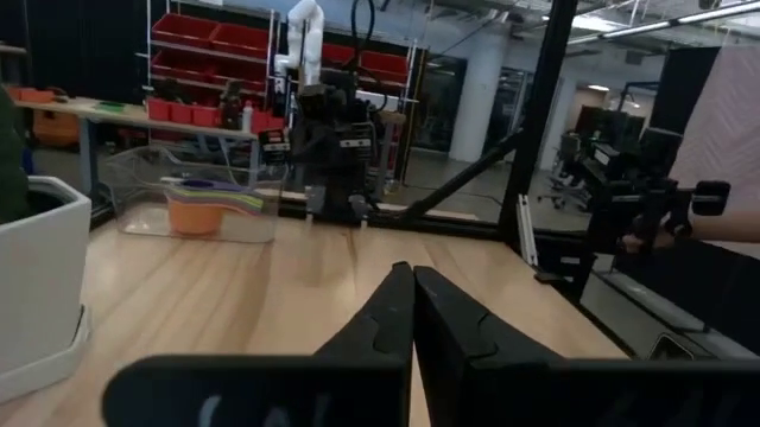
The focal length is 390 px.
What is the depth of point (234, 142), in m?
2.988
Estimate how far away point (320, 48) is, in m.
2.294
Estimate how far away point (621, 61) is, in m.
4.638
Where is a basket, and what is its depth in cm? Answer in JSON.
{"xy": [181, 199], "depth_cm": 58.2}
